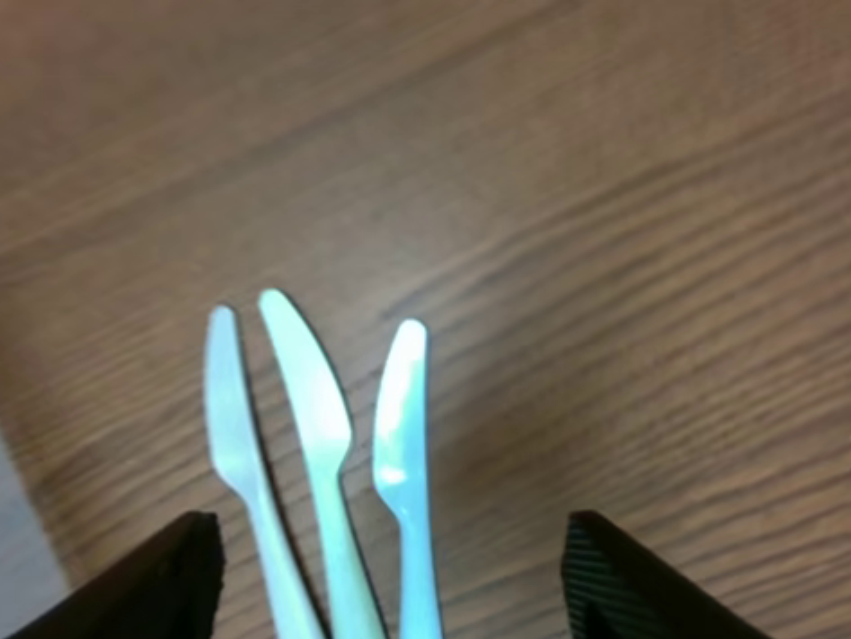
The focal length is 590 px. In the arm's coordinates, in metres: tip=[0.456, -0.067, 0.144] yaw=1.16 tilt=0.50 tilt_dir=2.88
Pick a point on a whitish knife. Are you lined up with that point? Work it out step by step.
Whitish knife: pixel (398, 422)
Spot straight below the gripper: (414, 432)
Gap right in the picture ≈ -0.007 m
Gap up in the picture ≈ 0.004 m
Picture right, in the arm's axes = (cos(yaw), sin(yaw)) = (cos(1.16), sin(1.16)) = (0.399, 0.917)
Picture up, in the arm's axes = (-sin(yaw), cos(yaw)) = (-0.917, 0.399)
Move = gap right × picture right + gap up × picture up = -0.007 × (0.399, 0.917) + 0.004 × (-0.917, 0.399) = (-0.006, -0.005) m
Goal = tip + move = (0.456, -0.067) + (-0.006, -0.005) = (0.450, -0.072) m
Length of the move = √((-0.006)² + (-0.005)²) = 0.008 m
Lined up (within 0.02 m)? 0.008 < 0.02, so yes
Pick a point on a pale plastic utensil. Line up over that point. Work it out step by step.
Pale plastic utensil: pixel (234, 449)
Spot straight below the gripper: (414, 432)
Gap right in the picture ≈ -0.077 m
Gap up in the picture ≈ -0.008 m
Picture right, in the arm's axes = (cos(yaw), sin(yaw)) = (cos(1.16), sin(1.16)) = (0.399, 0.917)
Picture up, in the arm's axes = (-sin(yaw), cos(yaw)) = (-0.917, 0.399)
Move = gap right × picture right + gap up × picture up = -0.077 × (0.399, 0.917) + (-0.008) × (-0.917, 0.399) = (-0.023, -0.074) m
Goal = tip + move = (0.456, -0.067) + (-0.023, -0.074) = (0.433, -0.141) m
Length of the move = √((-0.023)² + (-0.074)²) = 0.077 m
Lined up to begin with (within 0.02 m)? 0.077 ≥ 0.02, so no
